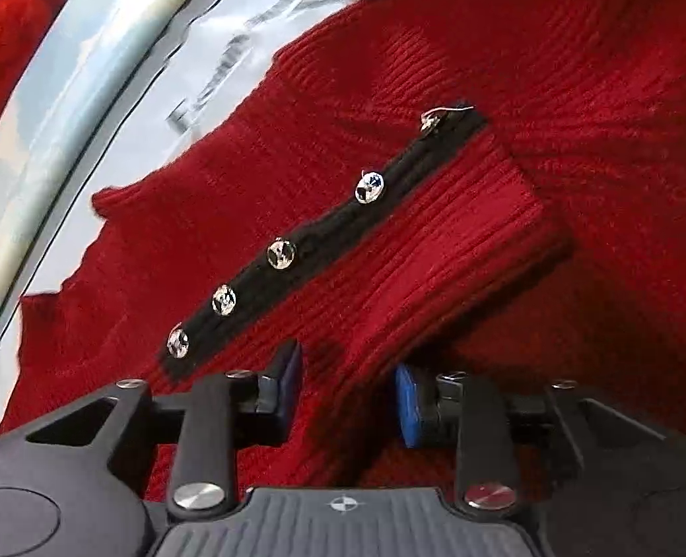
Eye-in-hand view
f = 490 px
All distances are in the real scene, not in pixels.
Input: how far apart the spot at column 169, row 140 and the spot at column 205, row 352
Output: 7.7 inches.
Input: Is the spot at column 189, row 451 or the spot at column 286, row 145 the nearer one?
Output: The spot at column 189, row 451.
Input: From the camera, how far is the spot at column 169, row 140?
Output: 11.9 inches.
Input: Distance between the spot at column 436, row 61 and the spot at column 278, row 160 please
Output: 2.8 inches.
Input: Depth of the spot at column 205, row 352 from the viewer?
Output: 6.2 inches.
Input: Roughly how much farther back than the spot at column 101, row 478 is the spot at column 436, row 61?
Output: 4.1 inches.
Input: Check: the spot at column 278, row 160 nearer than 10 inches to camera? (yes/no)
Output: Yes.
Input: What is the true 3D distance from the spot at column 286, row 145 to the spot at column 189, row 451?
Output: 5.5 inches.
